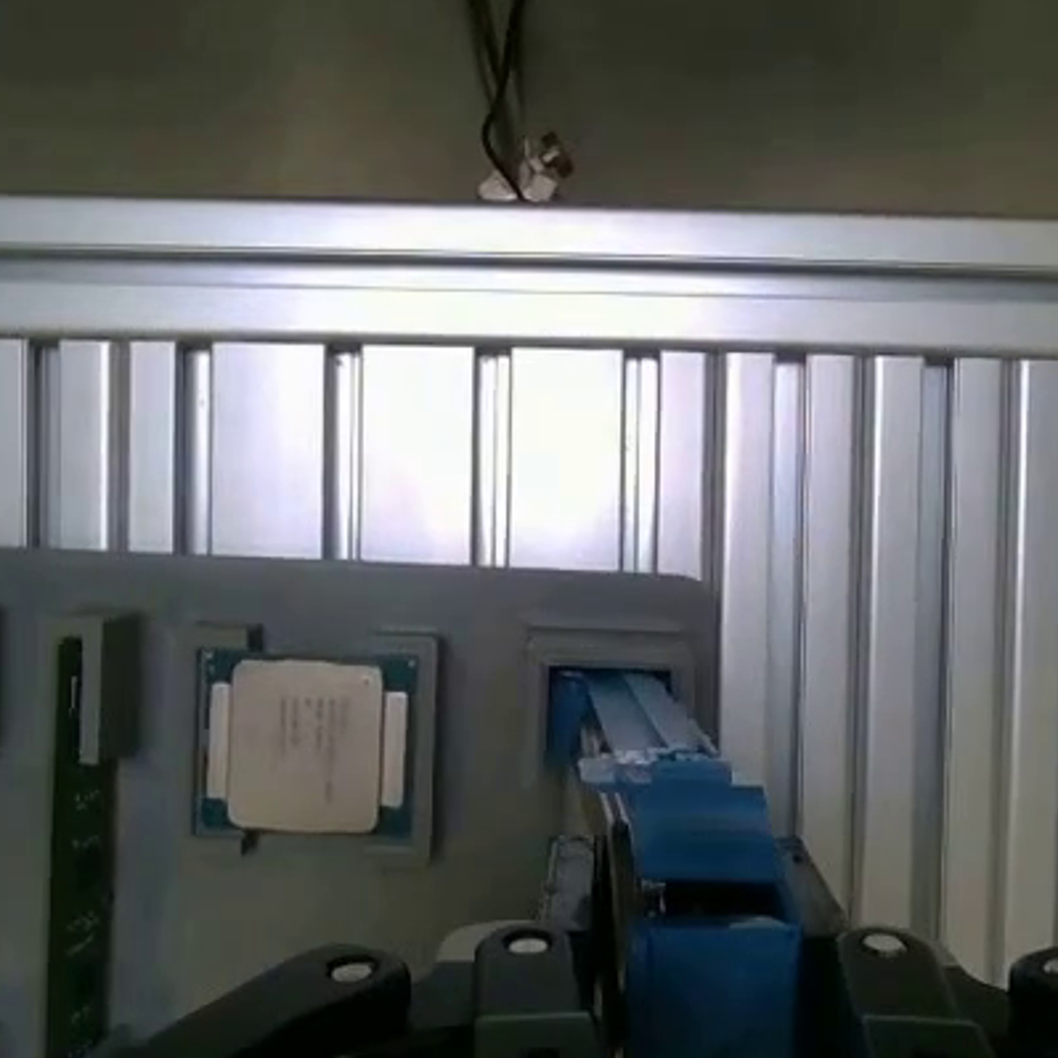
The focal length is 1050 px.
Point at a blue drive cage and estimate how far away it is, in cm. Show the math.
Position in the image: (704, 910)
Edge pixels: (615, 917), (790, 883)
Size in pixels = √((790 − 615)² + (917 − 883)²) = 178 px
Actual size ≈ 2.0 cm
Depth = focal length × actual size ÷ size in pixels = 1050 × 2.0 ÷ 178 = 11.8 cm
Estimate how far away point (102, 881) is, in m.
0.261
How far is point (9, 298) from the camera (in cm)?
27.3
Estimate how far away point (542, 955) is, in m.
0.104
